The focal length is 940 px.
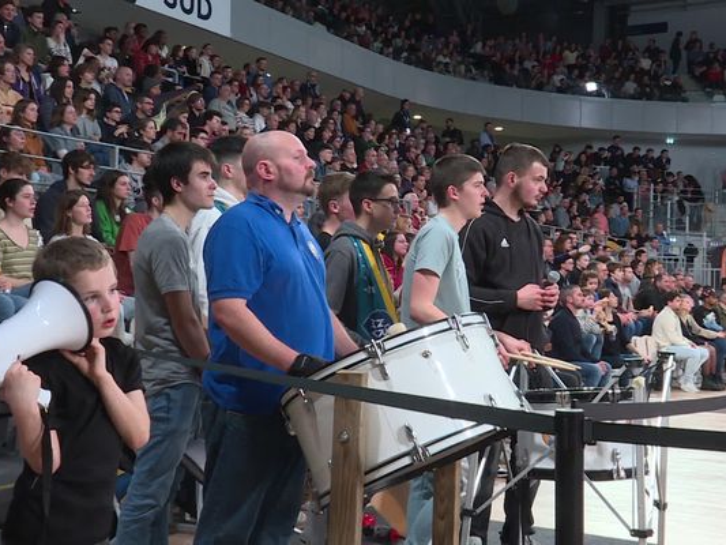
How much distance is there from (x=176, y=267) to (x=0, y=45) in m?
7.40

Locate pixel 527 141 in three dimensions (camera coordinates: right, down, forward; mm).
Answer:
(4931, -3933, 28174)

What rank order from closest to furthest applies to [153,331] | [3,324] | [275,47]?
[3,324], [153,331], [275,47]

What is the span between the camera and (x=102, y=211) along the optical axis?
273 inches

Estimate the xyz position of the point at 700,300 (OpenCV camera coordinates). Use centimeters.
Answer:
(579, 48, 1610)

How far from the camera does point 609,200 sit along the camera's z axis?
2337 centimetres

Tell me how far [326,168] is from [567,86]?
1482 centimetres

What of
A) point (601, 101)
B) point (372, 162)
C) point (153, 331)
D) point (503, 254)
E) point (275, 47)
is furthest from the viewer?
point (601, 101)

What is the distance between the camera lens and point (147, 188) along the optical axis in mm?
4142

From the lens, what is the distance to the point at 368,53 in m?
21.2

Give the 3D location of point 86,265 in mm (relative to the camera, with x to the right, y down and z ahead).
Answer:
(-691, -19, 2364)

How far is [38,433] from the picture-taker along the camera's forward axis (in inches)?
86.9

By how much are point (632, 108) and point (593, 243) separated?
8908 mm

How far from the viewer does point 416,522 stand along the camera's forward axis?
3.61 meters

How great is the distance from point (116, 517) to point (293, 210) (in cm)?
148

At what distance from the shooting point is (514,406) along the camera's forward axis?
293cm

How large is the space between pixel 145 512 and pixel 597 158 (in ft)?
76.7

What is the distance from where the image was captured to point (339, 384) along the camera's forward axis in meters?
2.46

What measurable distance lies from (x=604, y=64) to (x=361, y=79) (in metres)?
9.99

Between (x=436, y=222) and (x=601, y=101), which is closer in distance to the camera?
(x=436, y=222)

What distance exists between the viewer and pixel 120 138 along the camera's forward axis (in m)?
9.62

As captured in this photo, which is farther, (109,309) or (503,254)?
(503,254)

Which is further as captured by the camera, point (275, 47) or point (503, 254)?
point (275, 47)
